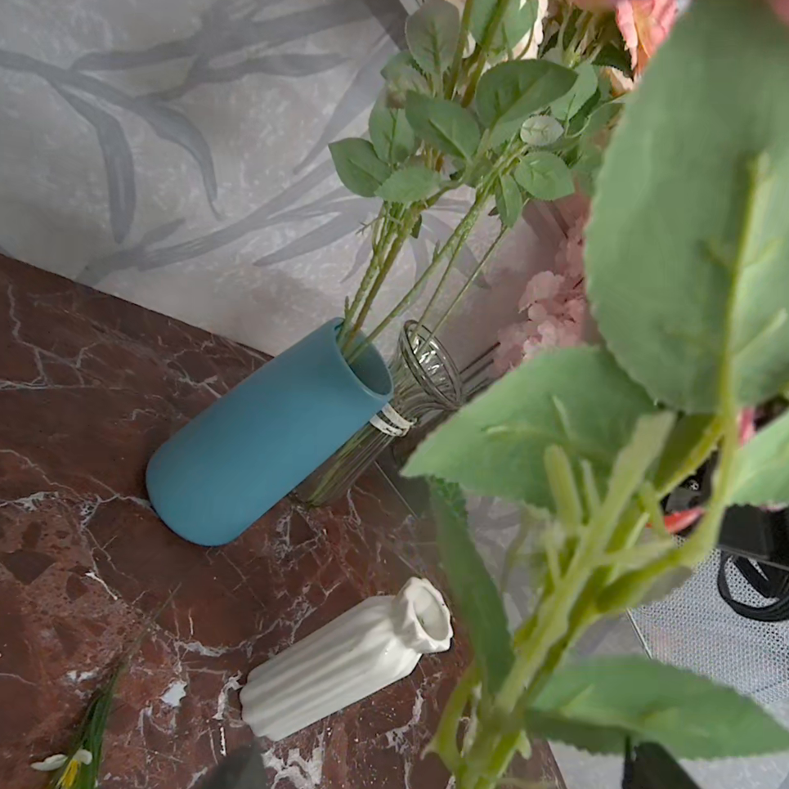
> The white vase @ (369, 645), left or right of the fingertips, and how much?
Left 0.053 metres
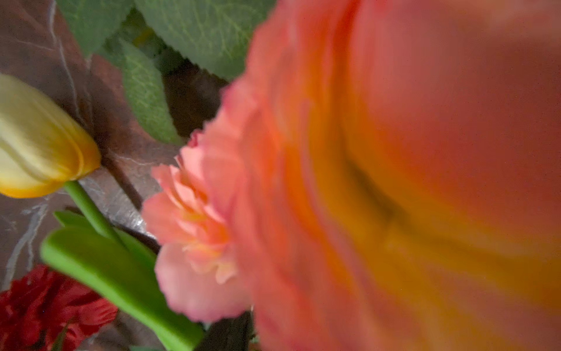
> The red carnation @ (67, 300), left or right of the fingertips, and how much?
Left 0.103 metres
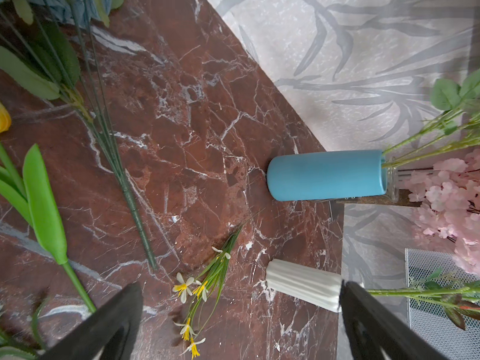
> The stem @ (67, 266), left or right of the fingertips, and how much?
Left 0.173 metres
